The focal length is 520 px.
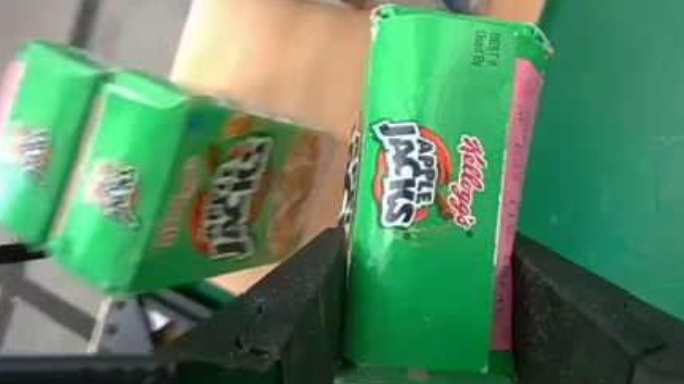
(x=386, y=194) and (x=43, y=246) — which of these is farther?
(x=43, y=246)

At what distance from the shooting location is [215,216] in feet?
0.69

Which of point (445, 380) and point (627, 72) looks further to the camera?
point (627, 72)

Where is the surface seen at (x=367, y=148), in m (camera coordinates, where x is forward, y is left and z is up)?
(0.093, -0.005, 0.008)

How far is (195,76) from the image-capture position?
314 millimetres

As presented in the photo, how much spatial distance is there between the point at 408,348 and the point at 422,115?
0.04 m

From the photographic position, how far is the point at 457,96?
0.09 m

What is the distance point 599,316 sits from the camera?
0.07 metres

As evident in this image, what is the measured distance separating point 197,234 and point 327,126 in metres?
0.10

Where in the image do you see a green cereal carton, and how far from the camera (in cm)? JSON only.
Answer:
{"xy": [435, 188], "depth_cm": 8.8}

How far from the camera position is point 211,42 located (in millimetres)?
310

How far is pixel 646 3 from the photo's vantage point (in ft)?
0.85

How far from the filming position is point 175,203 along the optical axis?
18.7cm

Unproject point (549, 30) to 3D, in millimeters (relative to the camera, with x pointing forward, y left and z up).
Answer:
(279, -118, 91)

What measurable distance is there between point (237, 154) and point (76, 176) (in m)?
0.06

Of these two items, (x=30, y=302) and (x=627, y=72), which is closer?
(x=627, y=72)

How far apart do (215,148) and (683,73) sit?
23.9 cm

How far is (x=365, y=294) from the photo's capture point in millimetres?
90
